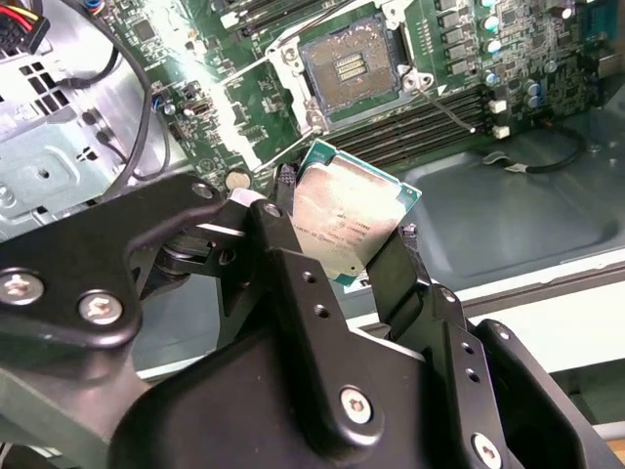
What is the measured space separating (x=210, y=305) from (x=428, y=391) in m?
0.214

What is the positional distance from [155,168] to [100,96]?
68 millimetres

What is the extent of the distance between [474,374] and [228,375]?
2.25 inches

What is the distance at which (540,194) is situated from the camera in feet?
0.783

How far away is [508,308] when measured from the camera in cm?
18.9

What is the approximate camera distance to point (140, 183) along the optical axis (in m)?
0.334

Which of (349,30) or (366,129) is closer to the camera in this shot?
(349,30)

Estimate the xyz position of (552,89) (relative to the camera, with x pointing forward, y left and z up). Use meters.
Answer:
(0.273, -0.172, 0.101)

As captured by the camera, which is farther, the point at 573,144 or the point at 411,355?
the point at 573,144

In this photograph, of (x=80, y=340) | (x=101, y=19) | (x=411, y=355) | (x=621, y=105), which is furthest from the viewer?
(x=101, y=19)

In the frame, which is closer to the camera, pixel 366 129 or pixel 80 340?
pixel 80 340

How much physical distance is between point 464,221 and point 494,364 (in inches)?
6.00

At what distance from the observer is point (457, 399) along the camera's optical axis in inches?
3.05

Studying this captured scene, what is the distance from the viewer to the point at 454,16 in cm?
24.2

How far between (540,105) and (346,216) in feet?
0.718

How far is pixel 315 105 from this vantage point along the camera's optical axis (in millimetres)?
278

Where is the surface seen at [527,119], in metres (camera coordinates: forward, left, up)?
(0.285, -0.161, 0.083)

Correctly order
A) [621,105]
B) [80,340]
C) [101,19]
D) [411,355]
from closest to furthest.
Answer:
[80,340], [411,355], [621,105], [101,19]

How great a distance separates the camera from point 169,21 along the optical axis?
25.3cm

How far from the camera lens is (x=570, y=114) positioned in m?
0.281

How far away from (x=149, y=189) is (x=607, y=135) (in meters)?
0.266

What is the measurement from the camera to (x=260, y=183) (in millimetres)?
321

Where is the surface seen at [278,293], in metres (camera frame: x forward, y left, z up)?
(0.084, 0.007, -0.013)
